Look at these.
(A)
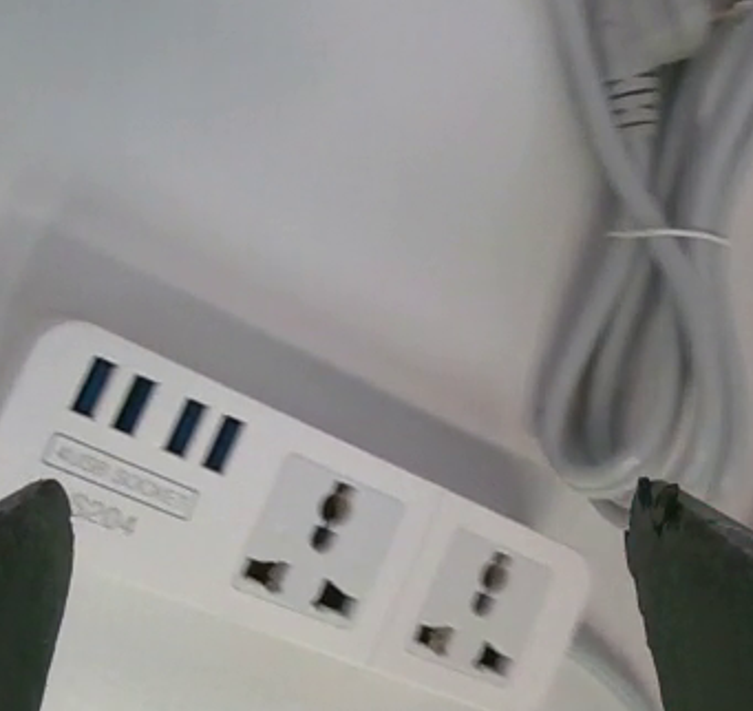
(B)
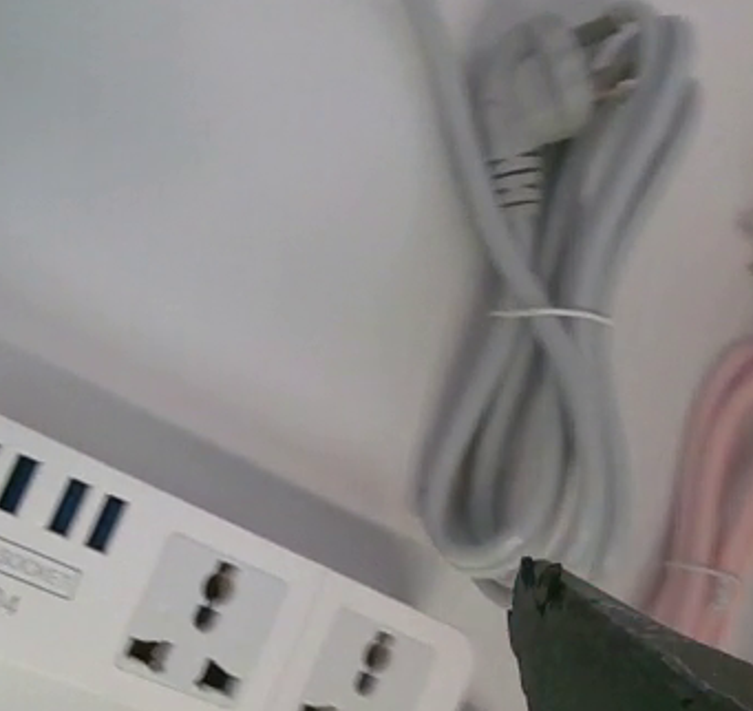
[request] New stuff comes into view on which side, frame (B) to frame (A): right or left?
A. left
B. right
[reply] A.
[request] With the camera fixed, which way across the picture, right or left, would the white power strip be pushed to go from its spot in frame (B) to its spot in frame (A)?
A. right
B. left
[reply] A.
